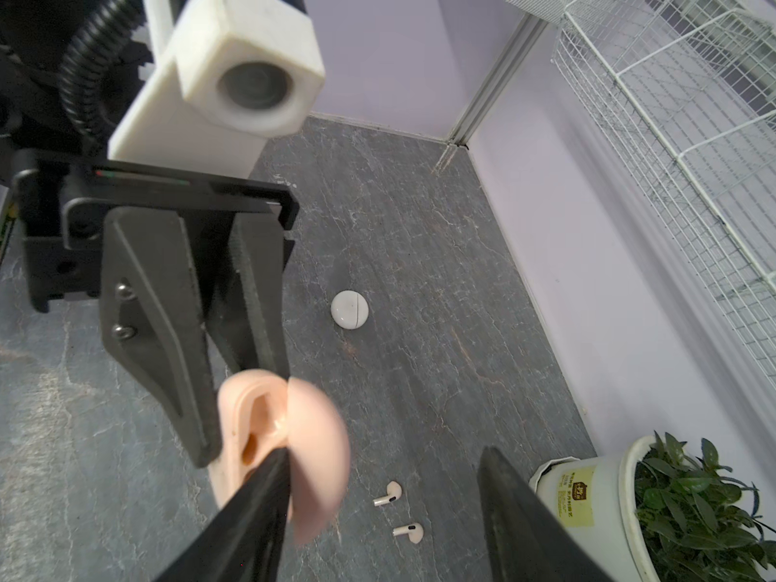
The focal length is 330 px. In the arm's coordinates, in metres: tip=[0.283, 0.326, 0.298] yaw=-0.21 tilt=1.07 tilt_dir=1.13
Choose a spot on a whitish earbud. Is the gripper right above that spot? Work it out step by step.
Whitish earbud: at (393, 490)
Going straight down, the gripper lands at: (269, 490)
Error right in the image ≈ 0.129 m
Error up in the image ≈ 0.000 m
Image right, in the arm's axes = (cos(yaw), sin(yaw)) = (cos(-0.21), sin(-0.21)) = (0.978, -0.208)
Image up, in the arm's axes = (-sin(yaw), cos(yaw)) = (0.208, 0.978)
Move = error right × image right + error up × image up = 0.129 × (0.978, -0.208) + 0.000 × (0.208, 0.978) = (0.126, -0.027) m
New position = tip + move = (0.283, 0.326) + (0.126, -0.027) = (0.409, 0.299) m
Distance to move = √(0.126² + (-0.027)²) = 0.129 m
Lined up (within 0.02 m)? 0.129 ≥ 0.02, so no
